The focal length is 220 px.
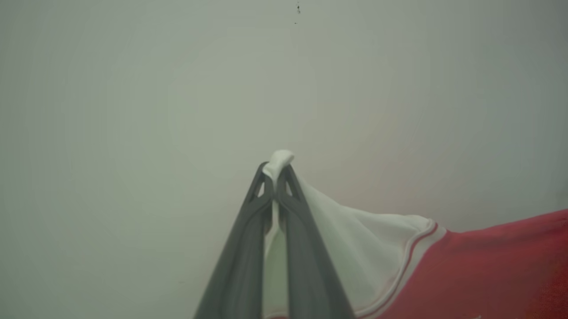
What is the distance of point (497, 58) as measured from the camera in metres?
0.33

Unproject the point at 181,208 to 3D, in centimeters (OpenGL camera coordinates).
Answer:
(-13.8, -7.7, -29.3)

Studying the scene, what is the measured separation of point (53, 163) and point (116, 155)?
80 mm

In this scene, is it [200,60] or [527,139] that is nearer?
[200,60]

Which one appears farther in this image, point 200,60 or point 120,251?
point 120,251

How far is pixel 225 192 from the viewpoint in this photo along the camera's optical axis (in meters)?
0.30

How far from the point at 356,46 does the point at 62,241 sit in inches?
18.79

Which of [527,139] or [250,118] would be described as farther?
[527,139]

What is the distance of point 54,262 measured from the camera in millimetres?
285

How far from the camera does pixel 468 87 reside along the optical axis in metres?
0.33

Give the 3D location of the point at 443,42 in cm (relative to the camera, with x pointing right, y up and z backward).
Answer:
(23.7, 16.2, -31.5)

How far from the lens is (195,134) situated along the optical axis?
0.28 meters

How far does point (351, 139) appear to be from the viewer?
12.17 inches

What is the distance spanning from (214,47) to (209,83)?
0.04 meters

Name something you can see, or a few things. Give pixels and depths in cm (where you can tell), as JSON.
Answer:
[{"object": "plain pale wall", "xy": [178, 89], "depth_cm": 27.3}, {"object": "garment", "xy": [364, 239]}]

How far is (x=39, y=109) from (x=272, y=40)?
0.30 metres

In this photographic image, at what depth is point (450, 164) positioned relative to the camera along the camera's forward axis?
40.9 centimetres

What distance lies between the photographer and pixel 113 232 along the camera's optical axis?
0.28m
